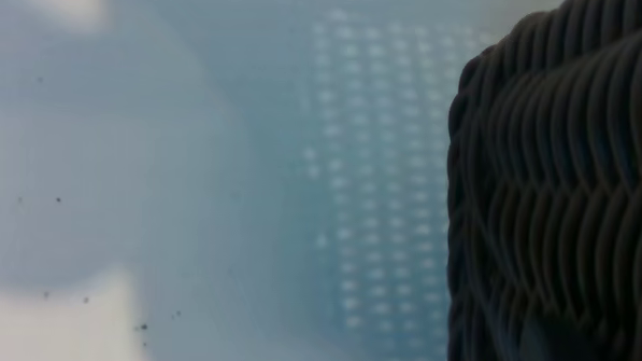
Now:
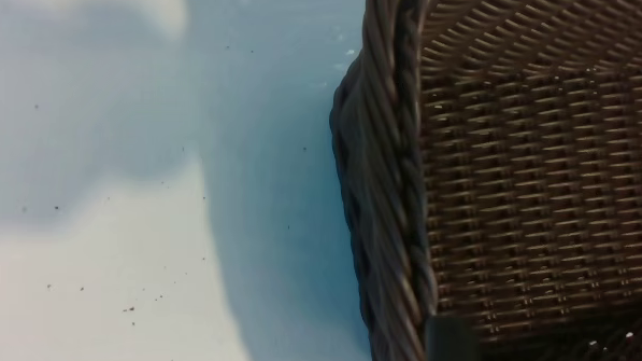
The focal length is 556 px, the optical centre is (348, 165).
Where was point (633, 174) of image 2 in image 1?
out of view
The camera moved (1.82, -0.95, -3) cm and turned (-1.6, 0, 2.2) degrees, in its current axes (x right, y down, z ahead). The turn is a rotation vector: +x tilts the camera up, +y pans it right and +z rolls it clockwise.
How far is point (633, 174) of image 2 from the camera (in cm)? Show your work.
Match in image 1: out of view, so can't triangulate
Estimated depth ≈ 17.7 cm
